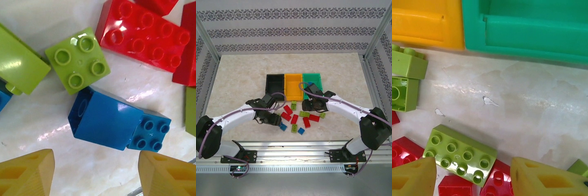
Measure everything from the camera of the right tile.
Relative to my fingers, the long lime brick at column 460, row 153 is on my left.
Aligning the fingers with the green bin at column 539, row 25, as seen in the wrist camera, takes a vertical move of 71 mm up.
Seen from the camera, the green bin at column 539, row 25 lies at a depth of 106 mm.
